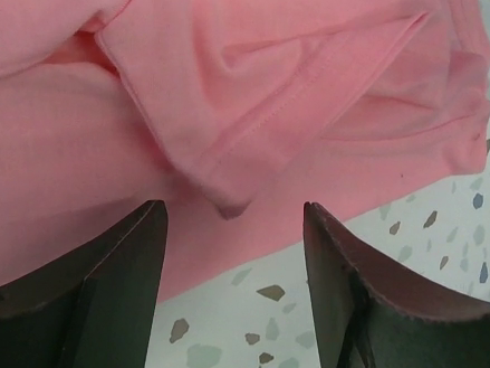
(1) Need depth of the salmon-pink t-shirt at (236, 46) from the camera. Give it in centimetres. No need to be exact. Just the number.
Solution: 17
(2) Is the salmon-pink t-shirt at (236, 46) within 5 centimeters of the gripper's line of approach?
Solution: Yes.
